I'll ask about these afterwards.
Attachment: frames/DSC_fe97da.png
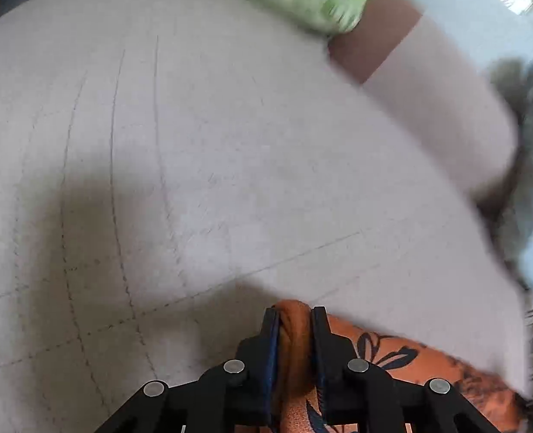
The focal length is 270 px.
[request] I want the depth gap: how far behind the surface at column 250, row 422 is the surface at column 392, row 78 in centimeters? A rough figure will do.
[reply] 32 cm
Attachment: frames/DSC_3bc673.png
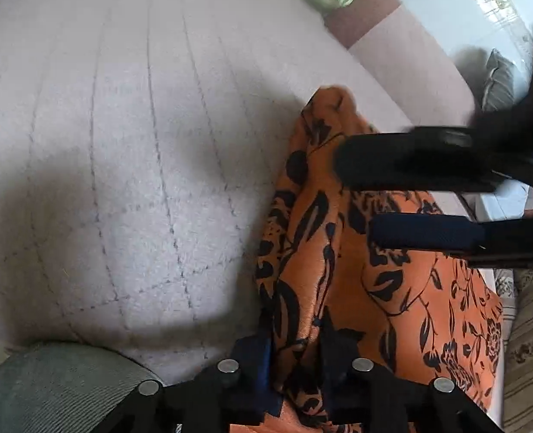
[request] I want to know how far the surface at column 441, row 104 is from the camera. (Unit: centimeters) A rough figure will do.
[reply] 51 cm
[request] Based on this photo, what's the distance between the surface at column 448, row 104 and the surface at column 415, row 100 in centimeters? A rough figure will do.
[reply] 10 cm
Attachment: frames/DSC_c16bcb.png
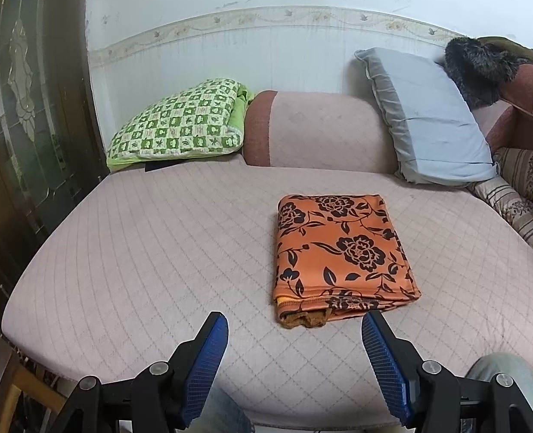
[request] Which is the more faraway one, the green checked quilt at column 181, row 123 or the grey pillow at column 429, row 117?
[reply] the green checked quilt
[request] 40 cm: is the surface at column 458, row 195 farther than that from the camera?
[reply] yes
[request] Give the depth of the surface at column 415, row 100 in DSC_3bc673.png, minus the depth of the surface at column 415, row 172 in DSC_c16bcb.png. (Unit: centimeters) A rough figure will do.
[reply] -18 cm
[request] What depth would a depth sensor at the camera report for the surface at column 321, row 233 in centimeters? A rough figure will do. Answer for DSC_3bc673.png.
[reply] 11 cm
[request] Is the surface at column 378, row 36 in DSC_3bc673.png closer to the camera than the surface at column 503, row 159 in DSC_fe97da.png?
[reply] no
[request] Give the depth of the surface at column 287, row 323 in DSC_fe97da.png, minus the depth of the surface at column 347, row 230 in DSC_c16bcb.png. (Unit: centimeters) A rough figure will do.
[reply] -39 cm
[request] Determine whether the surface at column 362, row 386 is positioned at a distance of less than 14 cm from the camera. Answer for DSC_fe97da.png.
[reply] yes
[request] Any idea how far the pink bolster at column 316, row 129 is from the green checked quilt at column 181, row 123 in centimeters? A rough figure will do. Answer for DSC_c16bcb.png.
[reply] 47 cm
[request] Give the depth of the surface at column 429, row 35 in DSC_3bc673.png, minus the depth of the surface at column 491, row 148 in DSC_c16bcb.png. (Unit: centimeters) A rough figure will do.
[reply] -29 cm
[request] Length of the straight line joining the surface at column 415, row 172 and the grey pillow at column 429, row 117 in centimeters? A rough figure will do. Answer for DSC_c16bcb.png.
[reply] 22 cm
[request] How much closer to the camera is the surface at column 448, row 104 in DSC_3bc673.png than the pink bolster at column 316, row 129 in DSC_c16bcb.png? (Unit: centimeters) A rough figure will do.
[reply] 36 cm
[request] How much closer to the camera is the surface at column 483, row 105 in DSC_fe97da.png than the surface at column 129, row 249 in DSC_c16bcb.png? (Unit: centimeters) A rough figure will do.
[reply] 21 cm
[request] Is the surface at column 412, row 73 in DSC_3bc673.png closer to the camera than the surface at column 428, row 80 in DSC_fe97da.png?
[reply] no
